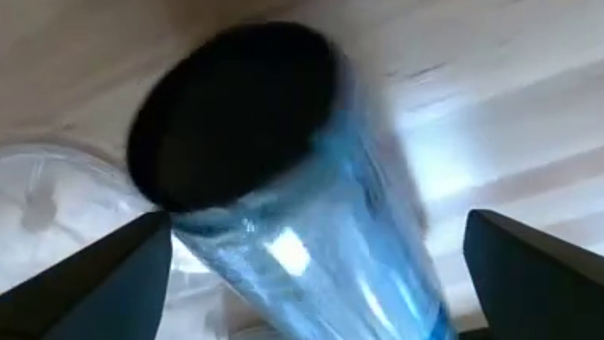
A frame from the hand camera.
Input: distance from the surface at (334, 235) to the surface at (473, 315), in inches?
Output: Around 8.2 inches
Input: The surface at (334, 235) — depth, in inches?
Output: Around 4.5 inches
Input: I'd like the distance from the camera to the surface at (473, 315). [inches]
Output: Around 11.5 inches
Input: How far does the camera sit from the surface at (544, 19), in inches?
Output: Around 5.4 inches
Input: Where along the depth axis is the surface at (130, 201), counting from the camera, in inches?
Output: Around 7.4 inches
